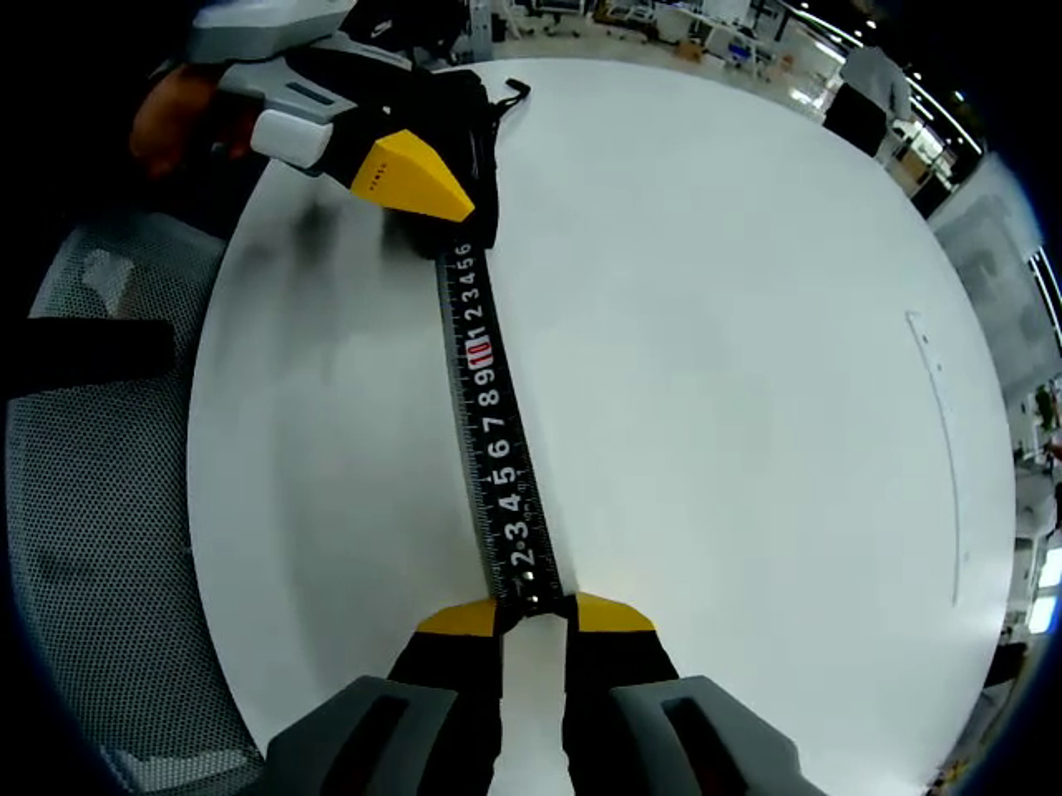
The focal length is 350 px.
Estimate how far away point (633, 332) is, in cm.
15.6
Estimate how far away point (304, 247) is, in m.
0.172
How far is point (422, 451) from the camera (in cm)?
14.2
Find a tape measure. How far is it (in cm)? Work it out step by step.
Pixel: (500, 473)
Opposite edges: (460, 437), (522, 422)
Size in pixels = sqrt((522 - 460)^2 + (437 - 422)^2) = 64 px
Actual size: about 2.4 cm
Depth = focal length * actual size / size in pixels = 350 * 2.4 / 64 = 13.1 cm
